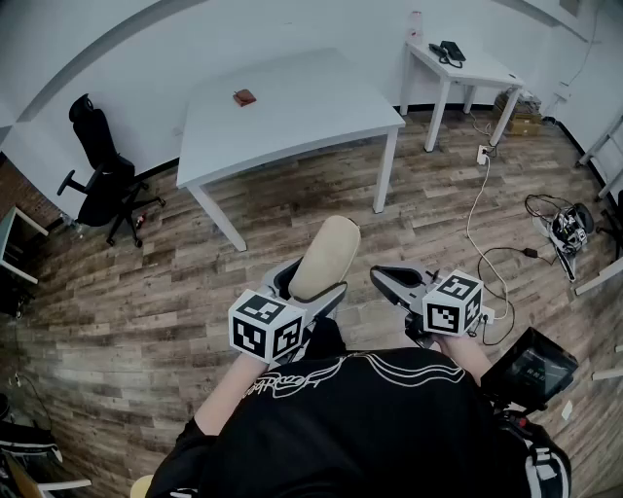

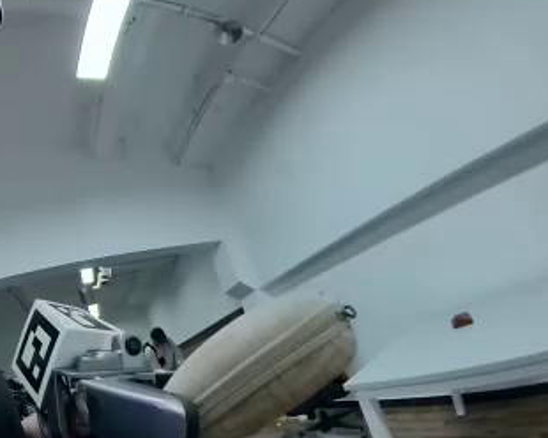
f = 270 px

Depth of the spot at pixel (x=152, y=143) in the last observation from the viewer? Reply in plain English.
Its depth is about 295 cm.

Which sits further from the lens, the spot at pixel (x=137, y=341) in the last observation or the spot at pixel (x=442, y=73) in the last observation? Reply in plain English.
I'd go with the spot at pixel (x=442, y=73) in the last observation.

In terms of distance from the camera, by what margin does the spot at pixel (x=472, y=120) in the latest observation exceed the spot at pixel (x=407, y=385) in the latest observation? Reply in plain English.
Around 62 cm, I think.

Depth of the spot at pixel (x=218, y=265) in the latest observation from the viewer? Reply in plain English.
Estimated at 299 cm.

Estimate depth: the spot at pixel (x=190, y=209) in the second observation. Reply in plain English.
About 289 cm from the camera.

